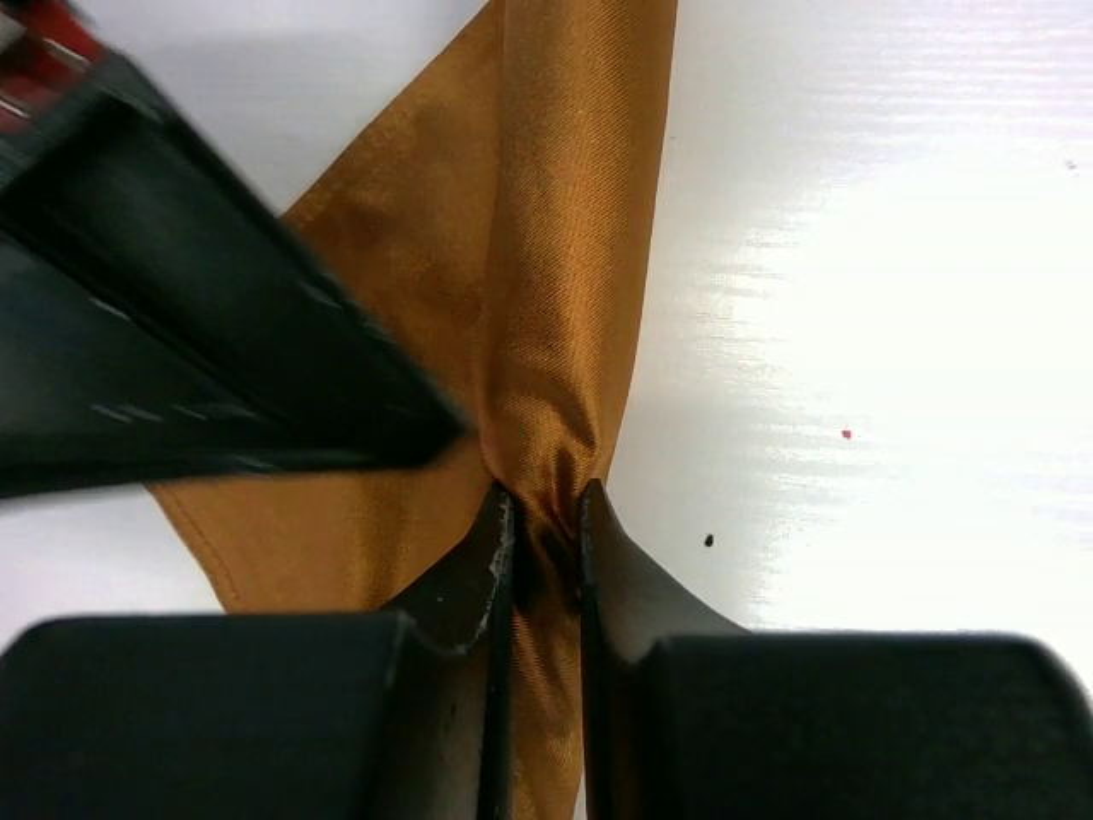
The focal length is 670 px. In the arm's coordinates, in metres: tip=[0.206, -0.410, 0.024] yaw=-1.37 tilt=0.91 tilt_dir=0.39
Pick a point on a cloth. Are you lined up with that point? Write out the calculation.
Cloth: pixel (484, 217)
Going straight down, the gripper lands at: (548, 496)
Error right in the image ≈ -0.019 m
Error up in the image ≈ 0.067 m
Image right, in the arm's axes = (cos(yaw), sin(yaw)) = (cos(-1.37), sin(-1.37)) = (0.199, -0.980)
Image up, in the arm's axes = (-sin(yaw), cos(yaw)) = (0.980, 0.199)
Move = error right · image right + error up · image up = -0.019 · (0.199, -0.980) + 0.067 · (0.980, 0.199) = (0.062, 0.032) m
Goal = tip + move = (0.206, -0.410) + (0.062, 0.032) = (0.268, -0.378) m
Distance to move = √(0.062² + 0.032²) = 0.070 m
Lined up (within 0.02 m)? 0.070 ≥ 0.02, so no
